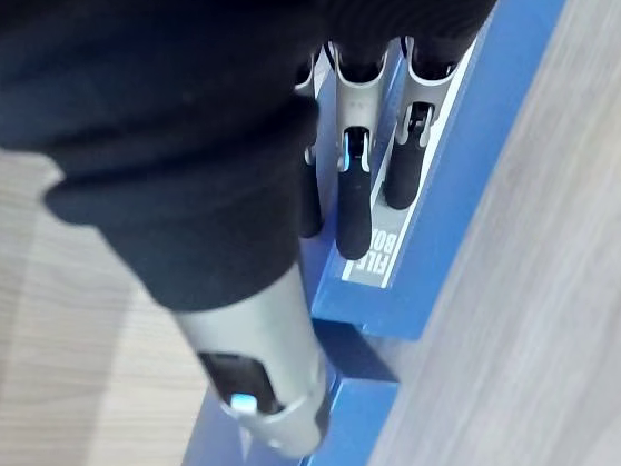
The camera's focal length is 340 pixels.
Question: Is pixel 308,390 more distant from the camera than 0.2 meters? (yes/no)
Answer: no

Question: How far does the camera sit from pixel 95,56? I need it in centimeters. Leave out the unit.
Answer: 4.0

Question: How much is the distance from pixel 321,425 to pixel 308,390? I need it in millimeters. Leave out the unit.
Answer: 13

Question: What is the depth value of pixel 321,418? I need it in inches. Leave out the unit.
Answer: 3.1

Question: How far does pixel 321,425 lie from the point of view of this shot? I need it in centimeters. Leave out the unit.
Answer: 7.9

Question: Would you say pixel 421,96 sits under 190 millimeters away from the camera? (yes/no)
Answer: yes

